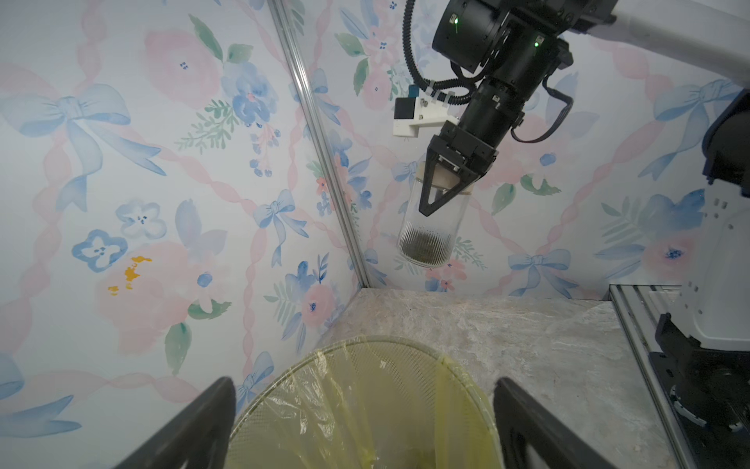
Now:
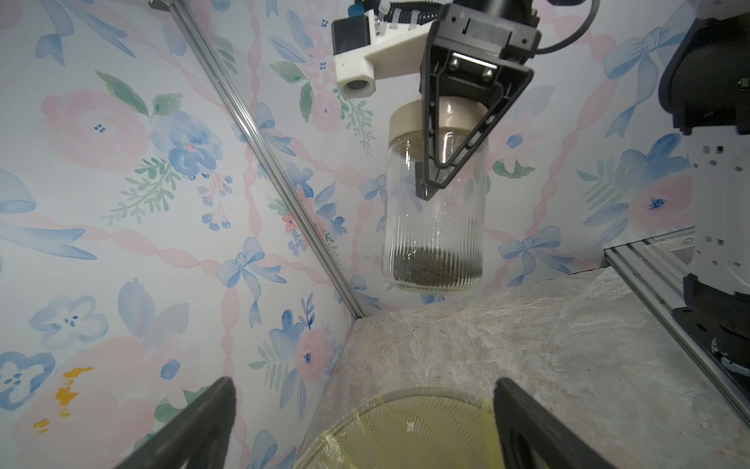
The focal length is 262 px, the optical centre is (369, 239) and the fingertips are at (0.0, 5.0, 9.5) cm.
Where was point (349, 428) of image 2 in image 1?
[336, 352]
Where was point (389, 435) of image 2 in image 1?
[365, 366]
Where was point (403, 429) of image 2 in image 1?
[377, 365]
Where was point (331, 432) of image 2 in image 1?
[322, 351]
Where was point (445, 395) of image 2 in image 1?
[413, 346]
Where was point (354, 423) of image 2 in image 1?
[341, 349]
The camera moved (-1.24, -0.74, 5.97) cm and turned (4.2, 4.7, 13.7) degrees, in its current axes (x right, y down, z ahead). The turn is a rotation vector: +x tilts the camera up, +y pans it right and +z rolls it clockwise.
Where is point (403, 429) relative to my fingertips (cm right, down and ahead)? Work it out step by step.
Match in image 1: (377, 365)
Lens distortion: small
Corrected for the turn = (377, 365) rotated by (-4.2, -4.7, -13.7) degrees = (389, 386)
Disparity in y = 386 - 429 = -43 px
Pixels from centre = 386 - 239 = 147 px
Depth = (focal length * move down - pixels from centre * move ahead) / disparity = (262 * (-0.74) - 147 * 5.97) / (-43) = (-193.88 - 877.59) / (-43) = -1071.47 / (-43) = 24.9 cm
Right of the camera ≈ 3.2 cm
Down from the camera ≈ 16.9 cm
Offset = (right, down, depth) - fingertips = (3.2, 16.9, 24.9) - (0.0, 5.0, 9.5) = (3.2, 11.9, 15.4) cm
Would closing now pinch that exact spot? no
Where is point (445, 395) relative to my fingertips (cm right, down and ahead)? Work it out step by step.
Match in image 1: (413, 346)
Lens distortion: small
Corrected for the turn = (413, 346) rotated by (-4.2, -4.7, -13.7) degrees = (419, 356)
Disparity in y = 356 - 395 = -39 px
Pixels from centre = 356 - 239 = 117 px
Depth = (focal length * move down - pixels from centre * move ahead) / disparity = (262 * (-0.74) - 117 * 5.97) / (-39) = (-193.88 - 698.49) / (-39) = -892.37 / (-39) = 22.9 cm
Right of the camera ≈ 6.6 cm
Down from the camera ≈ 12.8 cm
Offset = (right, down, depth) - fingertips = (6.6, 12.8, 22.9) - (0.0, 5.0, 9.5) = (6.6, 7.8, 13.4) cm
Would closing now pinch that exact spot? no
